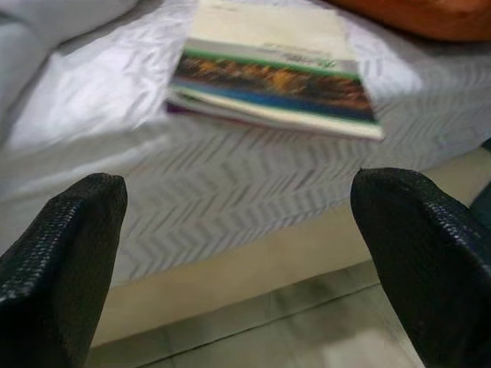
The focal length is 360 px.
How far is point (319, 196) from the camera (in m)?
0.455
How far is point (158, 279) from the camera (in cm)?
42.8
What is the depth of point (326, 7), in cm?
58.2
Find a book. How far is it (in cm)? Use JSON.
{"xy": [258, 65], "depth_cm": 39.5}
